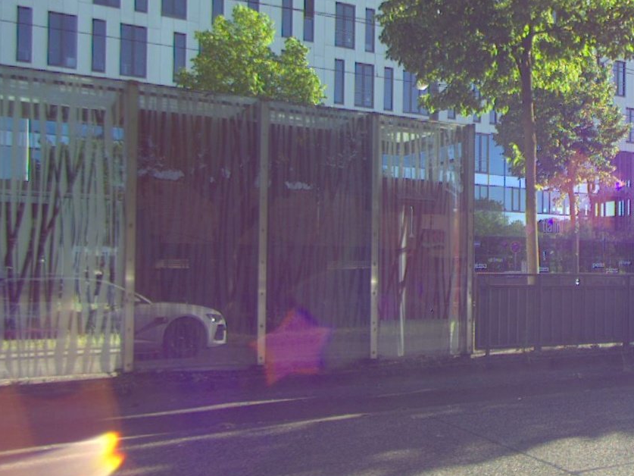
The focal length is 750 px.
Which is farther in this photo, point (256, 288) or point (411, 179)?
point (411, 179)

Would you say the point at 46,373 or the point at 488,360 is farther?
the point at 488,360

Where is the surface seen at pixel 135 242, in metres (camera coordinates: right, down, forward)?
(-1.64, 0.05, 7.45)

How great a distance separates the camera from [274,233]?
7896mm

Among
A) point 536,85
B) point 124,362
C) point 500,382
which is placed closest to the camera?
point 124,362

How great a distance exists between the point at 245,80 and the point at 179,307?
37.5ft

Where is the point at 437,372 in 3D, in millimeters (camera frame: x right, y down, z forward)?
(1316, 1427, 8131)

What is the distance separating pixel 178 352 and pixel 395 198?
275cm

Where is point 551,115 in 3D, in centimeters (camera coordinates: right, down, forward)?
(707, -363, 2196)

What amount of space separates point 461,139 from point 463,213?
2.73 ft

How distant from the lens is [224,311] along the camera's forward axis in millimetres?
7687

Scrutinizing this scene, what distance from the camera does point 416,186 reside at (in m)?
8.46

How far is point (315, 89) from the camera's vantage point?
18546mm

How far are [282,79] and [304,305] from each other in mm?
12315

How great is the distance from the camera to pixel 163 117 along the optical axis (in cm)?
755

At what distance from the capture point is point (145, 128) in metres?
7.48

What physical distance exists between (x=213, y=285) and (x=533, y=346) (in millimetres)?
3856

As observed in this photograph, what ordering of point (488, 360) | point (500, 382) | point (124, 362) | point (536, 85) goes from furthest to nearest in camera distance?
point (536, 85) > point (488, 360) > point (500, 382) > point (124, 362)

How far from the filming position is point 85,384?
7003mm

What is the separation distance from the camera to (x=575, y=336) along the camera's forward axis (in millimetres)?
8985

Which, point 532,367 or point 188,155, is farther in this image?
point 532,367

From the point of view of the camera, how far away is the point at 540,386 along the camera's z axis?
26.0 ft

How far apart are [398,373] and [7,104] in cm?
483
